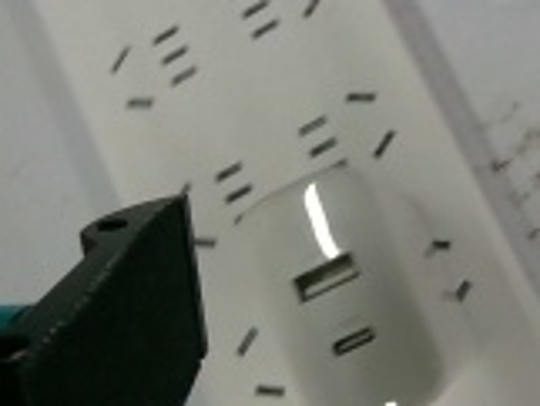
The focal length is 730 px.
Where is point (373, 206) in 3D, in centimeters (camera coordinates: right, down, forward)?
(2.6, 0.1, 18.2)

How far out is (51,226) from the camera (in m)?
0.247

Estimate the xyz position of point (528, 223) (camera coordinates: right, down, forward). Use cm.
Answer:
(7.2, 0.5, 19.4)

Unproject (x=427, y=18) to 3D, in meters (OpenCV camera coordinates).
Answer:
(0.046, -0.054, 0.212)

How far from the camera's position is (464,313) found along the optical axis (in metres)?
0.171

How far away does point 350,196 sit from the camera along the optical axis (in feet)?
0.604

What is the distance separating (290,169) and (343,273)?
0.100 ft

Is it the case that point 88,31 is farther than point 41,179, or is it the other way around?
point 41,179

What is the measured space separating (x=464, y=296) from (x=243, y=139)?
0.232 feet

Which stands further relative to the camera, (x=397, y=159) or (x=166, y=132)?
(x=166, y=132)

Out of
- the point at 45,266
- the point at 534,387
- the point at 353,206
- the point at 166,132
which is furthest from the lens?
the point at 45,266

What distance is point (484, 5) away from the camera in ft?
0.676

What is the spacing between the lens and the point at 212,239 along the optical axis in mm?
196

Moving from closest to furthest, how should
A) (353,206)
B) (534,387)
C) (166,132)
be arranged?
(534,387), (353,206), (166,132)

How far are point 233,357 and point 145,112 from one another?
2.74 inches

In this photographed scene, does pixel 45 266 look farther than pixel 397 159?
Yes

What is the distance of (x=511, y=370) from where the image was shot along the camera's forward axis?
0.542 ft

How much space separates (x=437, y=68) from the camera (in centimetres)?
20.9

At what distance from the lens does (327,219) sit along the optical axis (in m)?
0.186

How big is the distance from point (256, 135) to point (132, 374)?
115 millimetres

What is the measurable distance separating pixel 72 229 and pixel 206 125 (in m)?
0.068

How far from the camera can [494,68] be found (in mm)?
203

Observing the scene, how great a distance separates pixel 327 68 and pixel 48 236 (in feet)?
0.360
